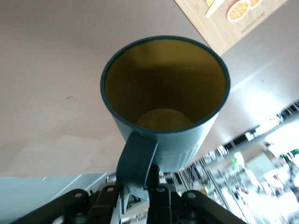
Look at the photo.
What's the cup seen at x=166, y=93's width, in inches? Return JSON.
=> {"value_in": 2.8}
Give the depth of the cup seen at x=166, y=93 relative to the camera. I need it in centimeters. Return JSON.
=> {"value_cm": 18.4}
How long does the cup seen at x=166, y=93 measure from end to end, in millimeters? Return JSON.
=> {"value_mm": 110}
